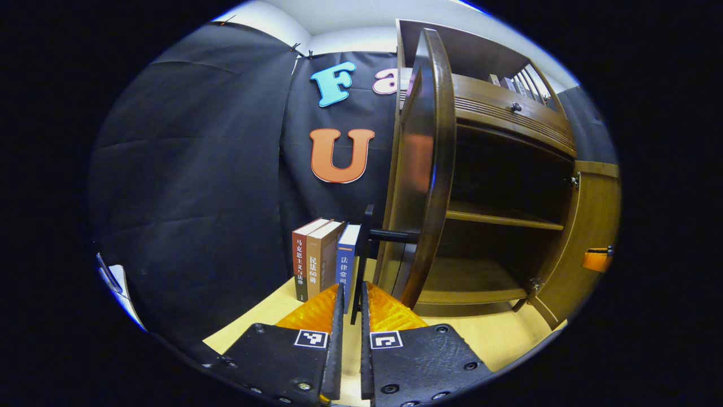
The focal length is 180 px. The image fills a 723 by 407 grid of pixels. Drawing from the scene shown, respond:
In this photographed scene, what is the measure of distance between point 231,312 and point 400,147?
105.5cm

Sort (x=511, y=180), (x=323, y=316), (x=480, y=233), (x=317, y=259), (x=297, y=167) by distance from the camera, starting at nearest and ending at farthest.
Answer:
(x=323, y=316) < (x=317, y=259) < (x=511, y=180) < (x=480, y=233) < (x=297, y=167)

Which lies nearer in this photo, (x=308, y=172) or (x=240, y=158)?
(x=240, y=158)

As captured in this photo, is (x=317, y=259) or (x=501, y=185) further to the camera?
(x=501, y=185)

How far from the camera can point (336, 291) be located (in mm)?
120

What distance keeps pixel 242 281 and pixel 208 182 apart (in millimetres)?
525

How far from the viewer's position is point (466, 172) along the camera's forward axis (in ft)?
1.908

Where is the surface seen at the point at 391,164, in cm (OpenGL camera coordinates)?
(6.2, 9.1, -34.5)

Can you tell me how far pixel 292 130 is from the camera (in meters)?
0.753

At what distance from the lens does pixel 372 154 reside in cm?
75.7

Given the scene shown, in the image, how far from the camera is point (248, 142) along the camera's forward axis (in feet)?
1.961

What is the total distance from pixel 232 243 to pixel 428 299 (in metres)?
0.758

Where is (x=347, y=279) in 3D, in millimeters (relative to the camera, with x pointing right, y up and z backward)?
(-32, -203, -404)

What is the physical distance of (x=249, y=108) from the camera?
549 millimetres

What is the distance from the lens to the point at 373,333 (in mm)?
67

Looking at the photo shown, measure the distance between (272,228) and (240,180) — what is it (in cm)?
29.8

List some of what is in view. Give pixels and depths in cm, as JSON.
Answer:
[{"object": "floor", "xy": [265, 317], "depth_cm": 36.1}]

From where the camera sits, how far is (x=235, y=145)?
554mm
